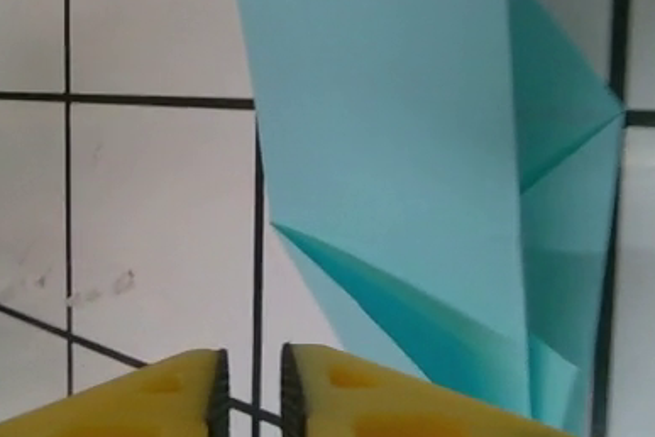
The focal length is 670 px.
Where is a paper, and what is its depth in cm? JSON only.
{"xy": [442, 134], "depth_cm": 14.5}
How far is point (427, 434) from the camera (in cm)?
7.0
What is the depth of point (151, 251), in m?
0.246
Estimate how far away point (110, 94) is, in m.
0.257
